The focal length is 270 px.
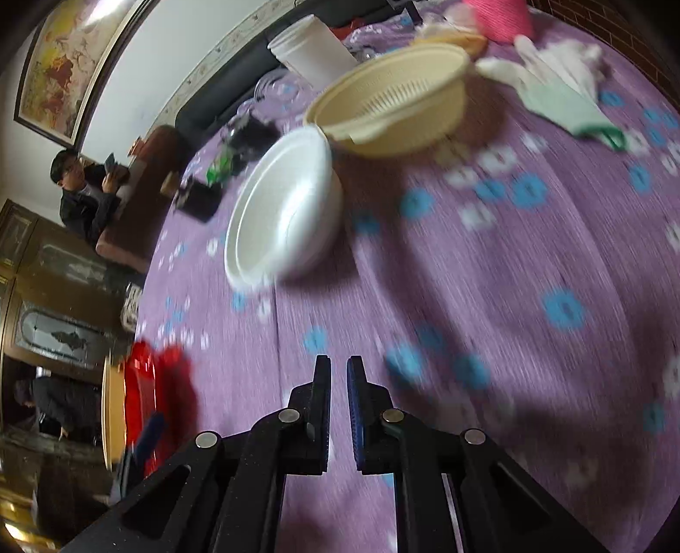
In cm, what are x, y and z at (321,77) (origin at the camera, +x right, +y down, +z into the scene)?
(-2.3, -27.3, 29.0)

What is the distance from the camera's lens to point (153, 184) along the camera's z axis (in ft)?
4.038

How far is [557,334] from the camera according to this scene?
0.320ft

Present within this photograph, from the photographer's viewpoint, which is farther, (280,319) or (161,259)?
(161,259)

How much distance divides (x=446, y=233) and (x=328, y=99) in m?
0.162

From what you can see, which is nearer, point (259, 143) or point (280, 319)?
point (280, 319)

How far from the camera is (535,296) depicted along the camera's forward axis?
111mm

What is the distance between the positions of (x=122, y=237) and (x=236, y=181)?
1196 mm

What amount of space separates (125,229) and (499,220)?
1.547m

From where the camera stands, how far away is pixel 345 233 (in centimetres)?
19.6

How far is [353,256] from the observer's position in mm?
185

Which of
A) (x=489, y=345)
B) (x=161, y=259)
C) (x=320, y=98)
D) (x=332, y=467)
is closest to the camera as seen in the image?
(x=489, y=345)

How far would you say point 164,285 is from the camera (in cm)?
39.9

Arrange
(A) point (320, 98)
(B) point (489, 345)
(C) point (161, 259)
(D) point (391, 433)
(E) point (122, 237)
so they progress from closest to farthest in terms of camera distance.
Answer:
(D) point (391, 433) < (B) point (489, 345) < (A) point (320, 98) < (C) point (161, 259) < (E) point (122, 237)

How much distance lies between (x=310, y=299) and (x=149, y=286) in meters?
0.454

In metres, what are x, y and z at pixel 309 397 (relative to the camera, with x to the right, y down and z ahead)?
(-0.011, 0.044, 0.089)

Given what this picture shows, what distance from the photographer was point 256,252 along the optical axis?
0.205 metres

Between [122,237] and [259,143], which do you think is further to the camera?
[122,237]

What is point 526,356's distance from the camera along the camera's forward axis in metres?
0.104

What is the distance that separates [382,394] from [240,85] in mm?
1525

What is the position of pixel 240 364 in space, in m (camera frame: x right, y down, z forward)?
(-0.089, 0.078, 0.217)

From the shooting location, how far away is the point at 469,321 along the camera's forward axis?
0.128 m

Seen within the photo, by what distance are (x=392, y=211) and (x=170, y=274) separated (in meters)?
0.396
